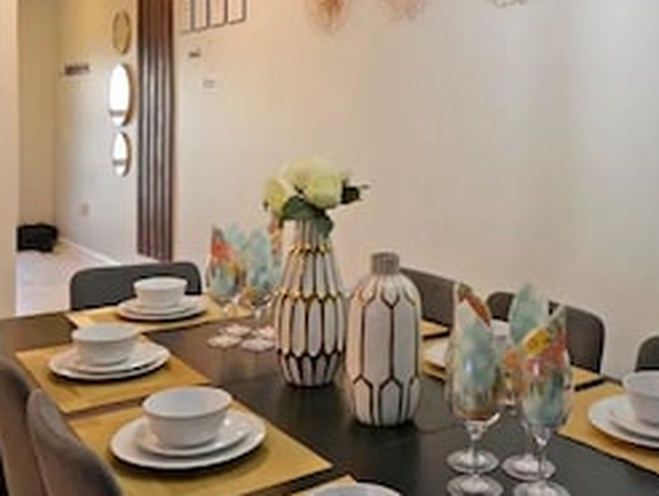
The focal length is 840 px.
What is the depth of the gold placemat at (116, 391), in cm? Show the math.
Endpoints: (30, 379), (208, 379)
Actual span ≈ 36.2 cm
Span in the image = 208 - 30 = 178 px
Distance = focal length * actual span / span in the image = 840 * 36.2 / 178 = 170.8 cm
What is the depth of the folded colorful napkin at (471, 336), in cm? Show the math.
Endpoints: (462, 283), (462, 402)
Actual span ≈ 17.8 cm
Span in the image = 402 - 283 = 119 px
Distance = focal length * actual span / span in the image = 840 * 17.8 / 119 = 125.6 cm
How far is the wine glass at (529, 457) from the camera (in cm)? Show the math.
Endpoints: (509, 338), (550, 476)
Actual span ≈ 22.0 cm
Span in the image = sqrt((550 - 509)^2 + (476 - 338)^2) = 144 px
Distance = focal length * actual span / span in the image = 840 * 22.0 / 144 = 128.3 cm
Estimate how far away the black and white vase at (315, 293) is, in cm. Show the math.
Endpoints: (315, 220), (307, 388)
Actual span ≈ 34.3 cm
Span in the image = sqrt((315 - 307)^2 + (388 - 220)^2) = 168 px
Distance = focal length * actual span / span in the image = 840 * 34.3 / 168 = 171.5 cm
